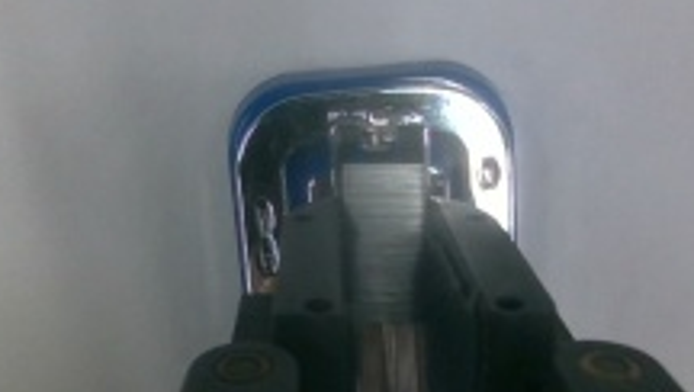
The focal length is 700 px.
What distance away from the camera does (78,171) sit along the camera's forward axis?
150mm

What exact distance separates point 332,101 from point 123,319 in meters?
0.07

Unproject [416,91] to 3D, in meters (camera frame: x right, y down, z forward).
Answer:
(0.013, -0.020, 0.136)

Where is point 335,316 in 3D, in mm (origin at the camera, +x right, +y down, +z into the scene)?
(-1, 13, 75)

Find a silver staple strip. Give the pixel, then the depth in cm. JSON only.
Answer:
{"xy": [387, 204], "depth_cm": 10.1}

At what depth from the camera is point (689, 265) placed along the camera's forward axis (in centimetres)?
15.5

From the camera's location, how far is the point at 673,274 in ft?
0.51

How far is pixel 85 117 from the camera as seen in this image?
0.15m

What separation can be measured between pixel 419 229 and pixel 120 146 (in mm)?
79

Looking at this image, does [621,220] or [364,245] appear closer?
[364,245]

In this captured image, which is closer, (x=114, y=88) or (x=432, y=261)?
(x=432, y=261)

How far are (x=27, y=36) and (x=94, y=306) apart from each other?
6.0cm

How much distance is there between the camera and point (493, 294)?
7.7 cm

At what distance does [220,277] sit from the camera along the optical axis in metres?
0.15

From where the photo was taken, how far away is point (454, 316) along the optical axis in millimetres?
83

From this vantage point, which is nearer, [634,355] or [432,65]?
[634,355]

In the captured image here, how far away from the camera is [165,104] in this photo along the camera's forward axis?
14.8cm

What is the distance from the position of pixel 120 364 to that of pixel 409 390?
0.08m
